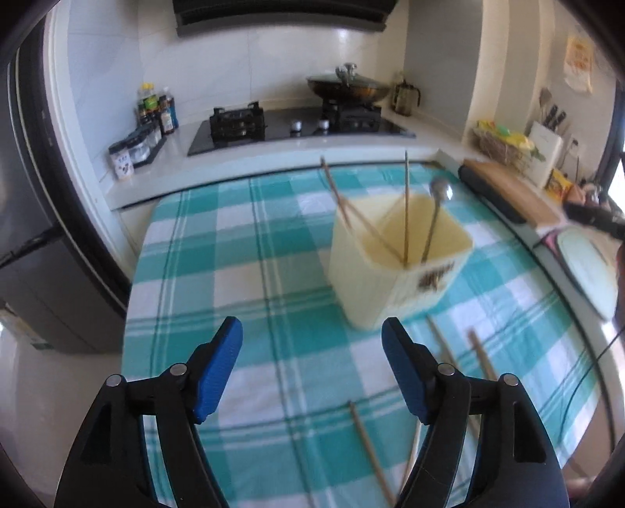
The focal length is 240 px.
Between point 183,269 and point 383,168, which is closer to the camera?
point 183,269

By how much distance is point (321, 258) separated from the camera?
1.323ft

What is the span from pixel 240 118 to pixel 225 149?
177 millimetres

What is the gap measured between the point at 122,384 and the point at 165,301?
1.046ft

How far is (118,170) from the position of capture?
18.83 inches

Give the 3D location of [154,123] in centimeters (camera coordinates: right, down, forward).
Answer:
(-54.5, -47.4, 61.5)

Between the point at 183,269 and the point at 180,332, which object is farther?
the point at 183,269

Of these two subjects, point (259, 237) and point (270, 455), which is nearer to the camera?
point (270, 455)

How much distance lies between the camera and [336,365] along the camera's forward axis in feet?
0.919

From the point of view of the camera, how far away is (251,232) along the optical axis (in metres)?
0.442

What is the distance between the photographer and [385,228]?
0.330 m

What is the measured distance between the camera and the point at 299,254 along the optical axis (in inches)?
16.08

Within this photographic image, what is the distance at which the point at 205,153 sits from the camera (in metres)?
0.581

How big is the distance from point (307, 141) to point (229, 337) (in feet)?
2.092

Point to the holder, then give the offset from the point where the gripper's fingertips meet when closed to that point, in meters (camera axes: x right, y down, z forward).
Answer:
[391, 280], offset (0.080, -0.013, 0.098)

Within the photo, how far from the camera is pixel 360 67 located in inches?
34.97

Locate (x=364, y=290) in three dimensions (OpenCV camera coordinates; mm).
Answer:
(60, 36, 264)

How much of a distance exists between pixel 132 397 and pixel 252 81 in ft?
3.784
